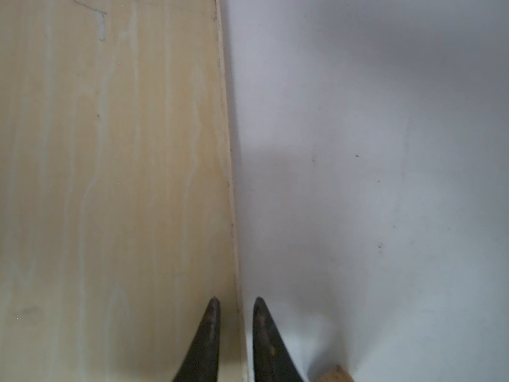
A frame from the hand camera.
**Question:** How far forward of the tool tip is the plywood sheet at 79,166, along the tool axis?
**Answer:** 2.9 cm

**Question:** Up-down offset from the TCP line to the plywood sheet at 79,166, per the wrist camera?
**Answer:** Up: 5.2 cm

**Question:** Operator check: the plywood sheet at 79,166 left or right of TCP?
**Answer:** Left

